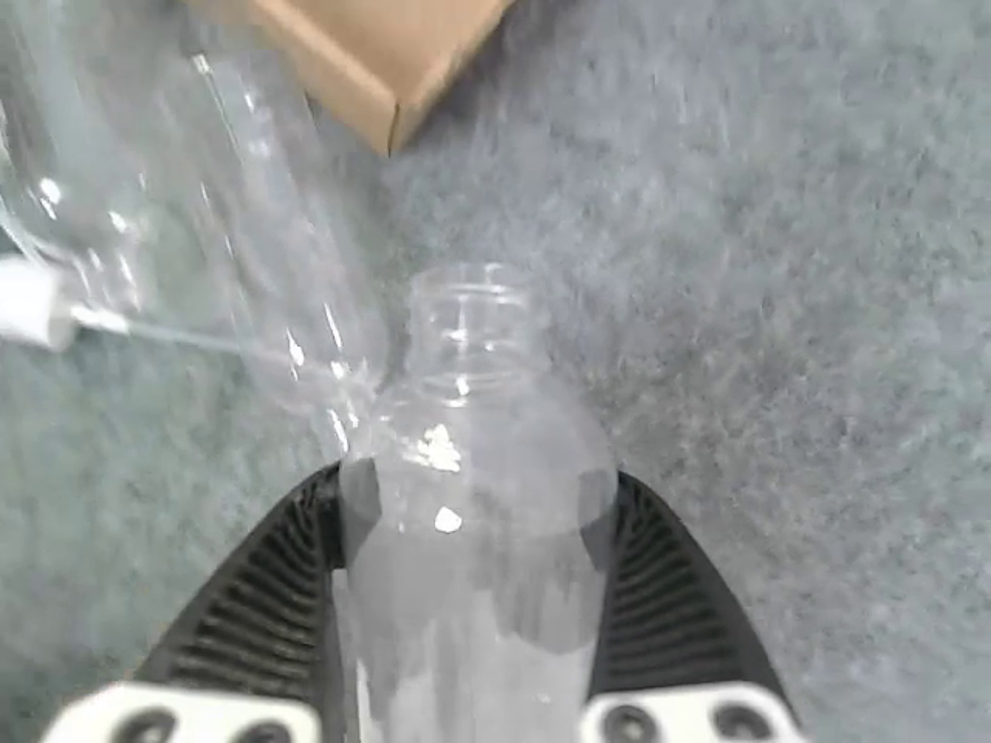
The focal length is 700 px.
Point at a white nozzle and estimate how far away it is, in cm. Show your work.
Position in the image: (36, 308)
Endpoints: (38, 263), (38, 344)
Size in pixels = 344 - 263 = 81 px
Actual size ≈ 2.5 cm
Depth = focal length × actual size / size in pixels = 700 × 2.5 / 81 = 21.6 cm
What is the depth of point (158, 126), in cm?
22.2
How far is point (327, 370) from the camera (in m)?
0.234
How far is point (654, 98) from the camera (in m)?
0.248
